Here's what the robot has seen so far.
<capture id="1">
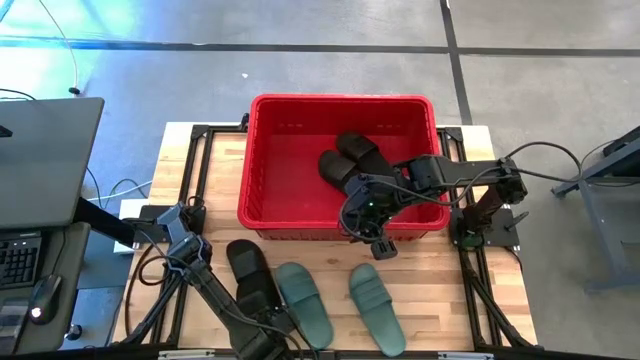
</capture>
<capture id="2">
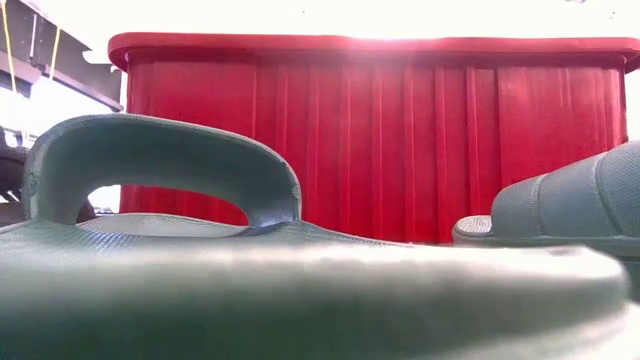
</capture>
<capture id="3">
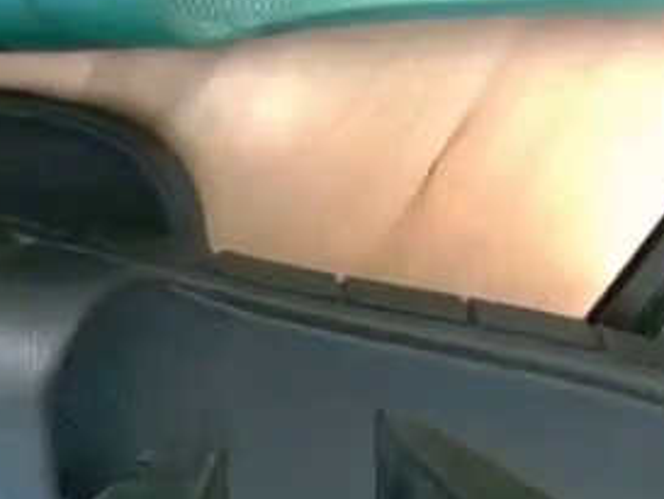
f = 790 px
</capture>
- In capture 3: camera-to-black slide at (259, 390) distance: 14.8 centimeters
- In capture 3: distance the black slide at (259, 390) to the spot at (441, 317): 3.9 centimeters
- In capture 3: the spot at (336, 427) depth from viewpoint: 15.2 centimeters
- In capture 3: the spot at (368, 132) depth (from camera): 19.3 centimeters
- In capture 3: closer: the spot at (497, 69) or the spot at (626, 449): the spot at (626, 449)
